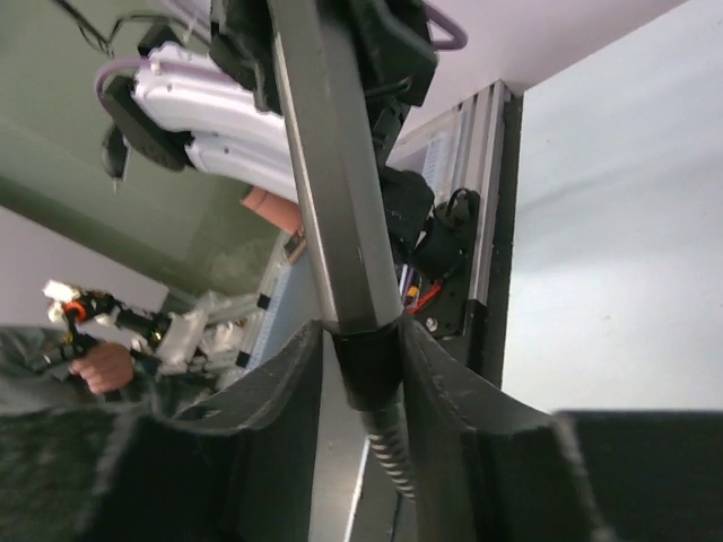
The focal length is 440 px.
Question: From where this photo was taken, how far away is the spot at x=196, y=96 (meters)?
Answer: About 0.373 m.

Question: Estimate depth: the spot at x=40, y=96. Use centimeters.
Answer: About 147.9 cm.

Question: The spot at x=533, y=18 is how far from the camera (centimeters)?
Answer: About 55.9 cm.

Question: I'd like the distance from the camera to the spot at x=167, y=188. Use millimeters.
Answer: About 1952 mm.

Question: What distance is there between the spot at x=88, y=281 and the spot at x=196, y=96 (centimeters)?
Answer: About 192.5 cm.

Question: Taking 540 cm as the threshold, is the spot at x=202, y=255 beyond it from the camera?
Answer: No.

